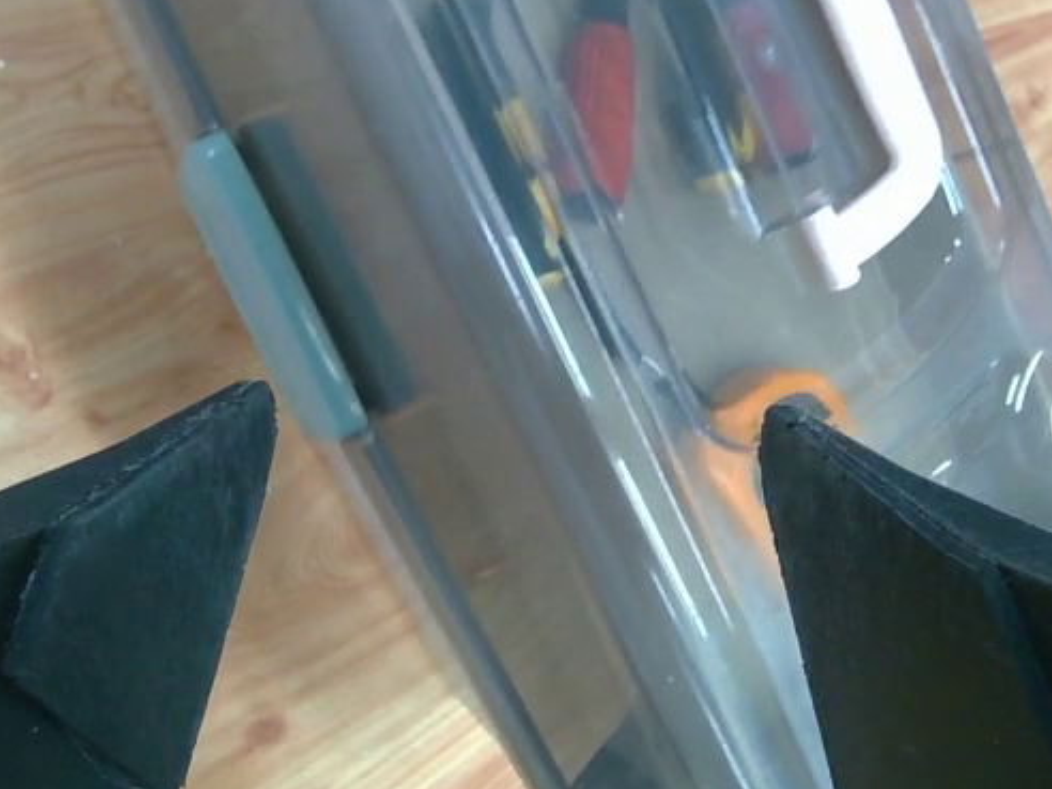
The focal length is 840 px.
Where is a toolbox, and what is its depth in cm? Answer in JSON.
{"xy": [783, 187], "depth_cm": 20.8}
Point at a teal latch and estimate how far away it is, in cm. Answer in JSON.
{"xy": [244, 244], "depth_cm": 21.8}
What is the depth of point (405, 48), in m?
0.174
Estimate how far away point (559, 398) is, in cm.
18.3
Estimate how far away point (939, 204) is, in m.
0.240
